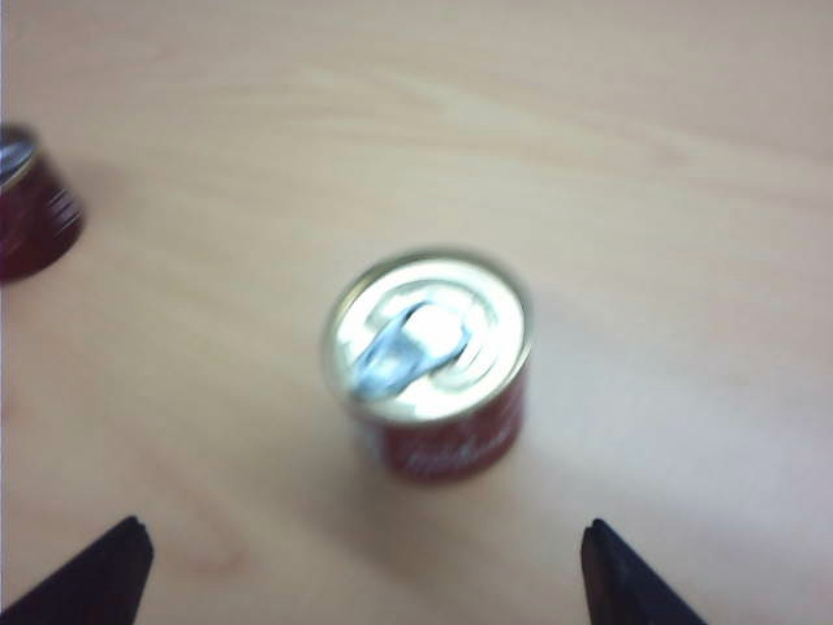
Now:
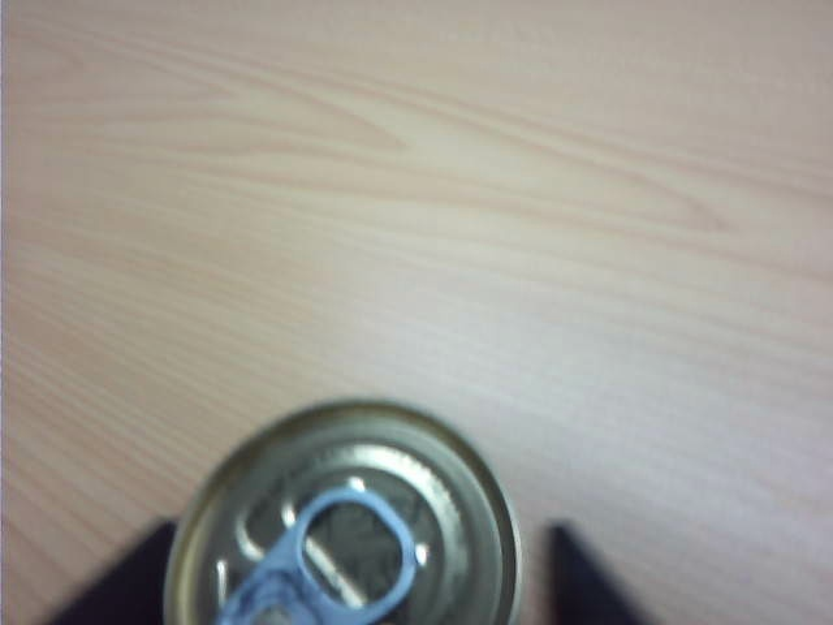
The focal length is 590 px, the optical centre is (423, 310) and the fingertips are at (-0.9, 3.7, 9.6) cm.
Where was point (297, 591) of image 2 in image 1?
[399, 347]
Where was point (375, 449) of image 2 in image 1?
[443, 279]
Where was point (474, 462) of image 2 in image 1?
[504, 287]
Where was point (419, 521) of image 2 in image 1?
[470, 314]
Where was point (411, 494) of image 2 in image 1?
[465, 301]
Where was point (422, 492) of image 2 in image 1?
[472, 300]
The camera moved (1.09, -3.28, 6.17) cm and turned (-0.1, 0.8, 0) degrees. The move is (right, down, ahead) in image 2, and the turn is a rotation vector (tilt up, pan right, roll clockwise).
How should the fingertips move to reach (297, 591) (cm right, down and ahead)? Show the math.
In image 1: (399, 347)
Lens distortion: small
Without the rotation = (399, 347) rotated by (0.1, -0.8, 0) degrees = (391, 346)
Disparity in y = 346 − 591 = -245 px
Pixels from centre = 346 − 310 = 36 px
Depth = (focal length × move down − pixels from centre × move ahead) ÷ disparity = (590 × (-3.28) − 36 × 6.17) ÷ (-245) = (-1935.2 − 222.12) ÷ (-245) = -2157.32 ÷ (-245) = 8.8 cm
Right of the camera = (x − centre x) × depth ÷ focal length = (297 − 423) × 8.8 ÷ 590 = -1.9 cm
Down from the camera = (y − centre y) × depth ÷ focal length = (591 − 310) × 8.8 ÷ 590 = 4.2 cm
Offset = (right, down, depth) − fingertips = (-1.9, 4.2, 8.8) − (-0.9, 3.7, 9.6) = (-1.0, 0.5, -0.8) cm
Between the fingers? yes
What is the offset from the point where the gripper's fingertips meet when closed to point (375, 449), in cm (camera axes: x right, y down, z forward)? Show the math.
In image 1: (443, 279)
Lens distortion: small
Without the rotation = (443, 279) rotated by (0.1, -0.8, 0) degrees = (435, 278)
Disparity in y = 278 − 449 = -171 px
Pixels from centre = 278 − 310 = -32 px
Depth = (focal length × move down − pixels from centre × move ahead) ÷ disparity = (590 × (-3.28) − (-32) × 6.17) ÷ (-171) = (-1935.2 − (-197.44)) ÷ (-171) = -1737.76 ÷ (-171) = 10.2 cm
Right of the camera = (x − centre x) × depth ÷ focal length = (375 − 423) × 10.2 ÷ 590 = -0.8 cm
Down from the camera = (y − centre y) × depth ÷ focal length = (449 − 310) × 10.2 ÷ 590 = 2.4 cm
Offset = (right, down, depth) − fingertips = (-0.8, 2.4, 10.2) − (-0.9, 3.7, 9.6) = (0.1, -1.3, 0.6) cm
Between the fingers? maybe
